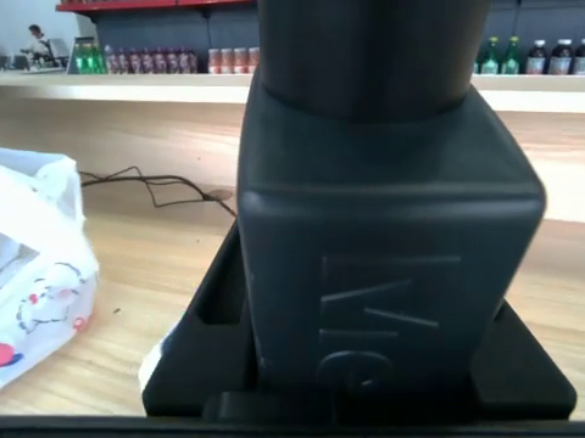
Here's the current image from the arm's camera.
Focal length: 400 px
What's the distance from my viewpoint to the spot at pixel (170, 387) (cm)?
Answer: 6.7 cm
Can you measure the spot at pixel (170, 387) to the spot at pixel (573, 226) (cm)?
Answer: 54.0 cm
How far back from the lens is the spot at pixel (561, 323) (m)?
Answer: 0.330 m
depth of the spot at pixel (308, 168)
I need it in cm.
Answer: 4.9 cm
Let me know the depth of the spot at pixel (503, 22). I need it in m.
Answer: 1.732 m
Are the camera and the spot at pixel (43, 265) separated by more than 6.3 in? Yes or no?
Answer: yes
